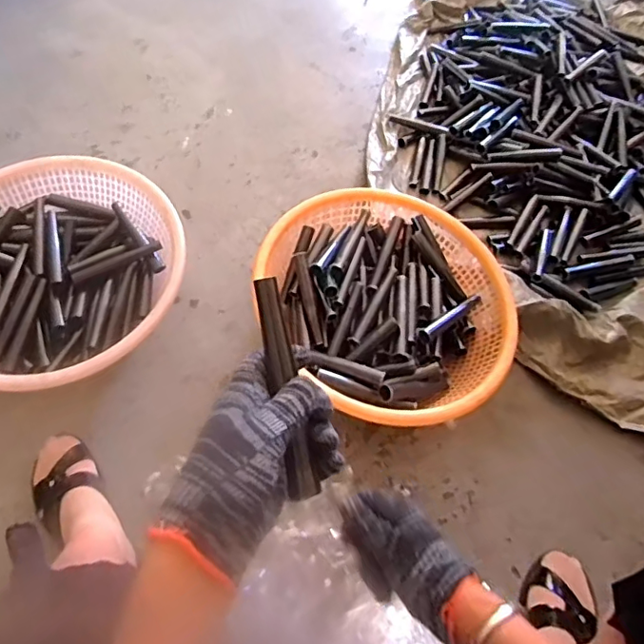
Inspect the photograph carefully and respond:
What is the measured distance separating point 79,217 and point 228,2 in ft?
2.611

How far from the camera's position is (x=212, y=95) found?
1141 millimetres

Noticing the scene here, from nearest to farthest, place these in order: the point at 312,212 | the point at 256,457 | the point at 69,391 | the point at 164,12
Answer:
the point at 256,457 → the point at 69,391 → the point at 312,212 → the point at 164,12

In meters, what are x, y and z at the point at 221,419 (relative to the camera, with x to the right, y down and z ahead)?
(-0.064, 0.054, 0.339)

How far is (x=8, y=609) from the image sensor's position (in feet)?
1.250

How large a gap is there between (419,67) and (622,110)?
0.467m

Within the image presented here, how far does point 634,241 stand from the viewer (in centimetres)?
112.4

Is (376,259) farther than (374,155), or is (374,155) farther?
(374,155)

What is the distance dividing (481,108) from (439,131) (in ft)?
0.379

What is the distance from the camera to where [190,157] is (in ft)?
3.494

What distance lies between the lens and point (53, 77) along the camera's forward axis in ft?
3.613

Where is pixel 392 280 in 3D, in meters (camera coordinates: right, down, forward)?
(0.114, -0.083, 0.915)

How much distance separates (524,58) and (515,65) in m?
0.029

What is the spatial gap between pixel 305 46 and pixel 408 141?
38.4 centimetres

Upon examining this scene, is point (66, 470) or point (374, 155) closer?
point (66, 470)

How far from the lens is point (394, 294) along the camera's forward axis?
908 mm

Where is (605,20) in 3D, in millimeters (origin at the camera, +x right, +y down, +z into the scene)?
(833, -898, 1493)

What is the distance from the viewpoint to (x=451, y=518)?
84.1 centimetres

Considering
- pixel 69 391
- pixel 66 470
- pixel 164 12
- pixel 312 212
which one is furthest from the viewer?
pixel 164 12

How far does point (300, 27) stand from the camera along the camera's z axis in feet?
4.099

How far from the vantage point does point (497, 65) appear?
1.234 metres

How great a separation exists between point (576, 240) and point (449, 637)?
2.759ft

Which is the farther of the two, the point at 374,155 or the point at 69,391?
the point at 374,155
